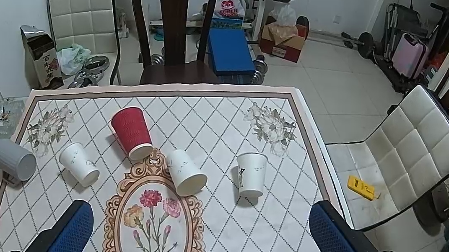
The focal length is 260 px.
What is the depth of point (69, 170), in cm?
53.7
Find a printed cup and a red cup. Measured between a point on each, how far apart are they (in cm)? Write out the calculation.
Printed cup: pixel (250, 162), depth: about 56.4 cm
Red cup: pixel (130, 126), depth: about 59.4 cm
Difference across the image: about 28.9 cm
Depth difference = 59.4 - 56.4 = 3.0 cm
Distance = sqrt(difference across the image^2 + depth difference^2) = sqrt(28.9^2 + 3.0^2) = 29.1 cm
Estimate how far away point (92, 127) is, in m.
0.67
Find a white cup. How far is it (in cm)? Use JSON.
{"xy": [73, 158], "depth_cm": 53.4}
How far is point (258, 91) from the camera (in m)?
0.81
